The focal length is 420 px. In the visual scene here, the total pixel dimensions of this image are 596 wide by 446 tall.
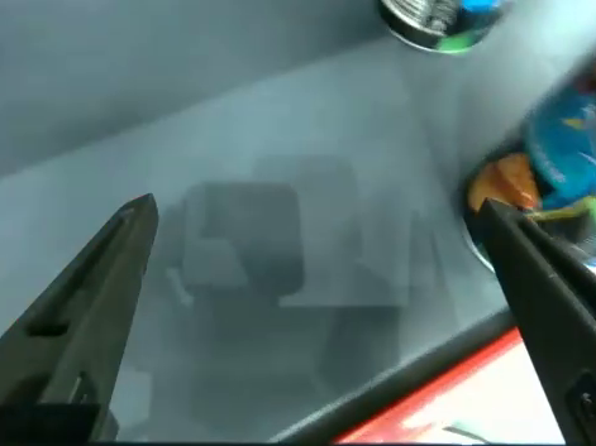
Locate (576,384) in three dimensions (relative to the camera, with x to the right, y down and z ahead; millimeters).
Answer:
(57, 33, 84)

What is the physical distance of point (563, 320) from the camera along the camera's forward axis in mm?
88

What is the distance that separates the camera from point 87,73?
0.636ft

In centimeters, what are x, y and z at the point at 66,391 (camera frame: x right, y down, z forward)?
(-4.0, 2.9, 7.0)

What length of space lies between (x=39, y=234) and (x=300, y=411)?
12.0cm

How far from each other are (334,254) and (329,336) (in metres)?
0.032

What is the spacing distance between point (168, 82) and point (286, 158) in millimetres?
69

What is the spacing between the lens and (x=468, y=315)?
15.9 centimetres

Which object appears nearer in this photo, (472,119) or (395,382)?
(395,382)

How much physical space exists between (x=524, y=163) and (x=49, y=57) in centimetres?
21.1

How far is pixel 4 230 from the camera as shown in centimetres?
15.9

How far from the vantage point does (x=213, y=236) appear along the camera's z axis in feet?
0.541

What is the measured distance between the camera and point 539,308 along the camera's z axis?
9.7cm

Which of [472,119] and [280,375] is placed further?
[472,119]

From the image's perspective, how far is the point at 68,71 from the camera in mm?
194

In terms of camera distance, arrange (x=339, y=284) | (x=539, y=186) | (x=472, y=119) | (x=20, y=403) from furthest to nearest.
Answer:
1. (x=472, y=119)
2. (x=339, y=284)
3. (x=539, y=186)
4. (x=20, y=403)

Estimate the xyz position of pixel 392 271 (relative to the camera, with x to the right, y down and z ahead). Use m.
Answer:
(0.038, 0.019, 0.165)

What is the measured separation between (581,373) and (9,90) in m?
0.234

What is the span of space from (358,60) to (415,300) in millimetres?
123

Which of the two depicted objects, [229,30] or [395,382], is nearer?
[395,382]

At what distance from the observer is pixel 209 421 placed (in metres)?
0.137

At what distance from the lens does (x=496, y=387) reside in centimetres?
16.0

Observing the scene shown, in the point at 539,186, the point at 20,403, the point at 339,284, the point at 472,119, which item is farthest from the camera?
the point at 472,119
